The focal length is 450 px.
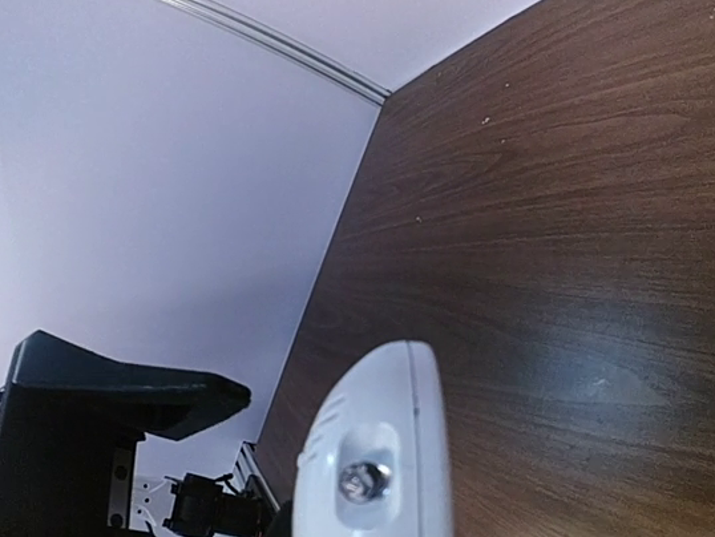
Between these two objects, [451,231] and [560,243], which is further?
[451,231]

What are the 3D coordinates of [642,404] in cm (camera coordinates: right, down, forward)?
(16.0, 7.5, 21.0)

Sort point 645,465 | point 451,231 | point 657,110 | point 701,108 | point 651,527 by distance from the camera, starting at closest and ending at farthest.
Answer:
point 651,527 < point 645,465 < point 701,108 < point 657,110 < point 451,231

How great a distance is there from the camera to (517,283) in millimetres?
343

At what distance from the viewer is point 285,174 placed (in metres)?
0.81

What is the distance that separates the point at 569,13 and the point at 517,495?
0.46 metres

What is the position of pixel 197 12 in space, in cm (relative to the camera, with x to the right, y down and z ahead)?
(-30.5, -49.5, 73.6)

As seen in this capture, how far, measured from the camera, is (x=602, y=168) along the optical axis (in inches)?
11.85

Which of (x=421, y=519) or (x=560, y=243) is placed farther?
(x=560, y=243)

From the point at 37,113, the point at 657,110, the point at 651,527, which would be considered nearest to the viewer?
the point at 651,527

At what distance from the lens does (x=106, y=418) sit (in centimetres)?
12.4

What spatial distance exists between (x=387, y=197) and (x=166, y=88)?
17.95 inches

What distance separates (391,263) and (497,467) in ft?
1.01

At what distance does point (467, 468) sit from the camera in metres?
0.31

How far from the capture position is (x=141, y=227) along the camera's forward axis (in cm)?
71.0

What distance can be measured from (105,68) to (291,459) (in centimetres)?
73.4

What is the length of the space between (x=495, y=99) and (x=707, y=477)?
1.430ft

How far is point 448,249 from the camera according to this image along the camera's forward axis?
1.482 feet

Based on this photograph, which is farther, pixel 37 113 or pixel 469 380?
pixel 37 113

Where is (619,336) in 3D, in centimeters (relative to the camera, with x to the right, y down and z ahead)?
(16.1, 4.1, 24.2)

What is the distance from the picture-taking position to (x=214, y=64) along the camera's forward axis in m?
0.76

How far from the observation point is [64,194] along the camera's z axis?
2.143 ft

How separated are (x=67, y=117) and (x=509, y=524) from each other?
850 millimetres
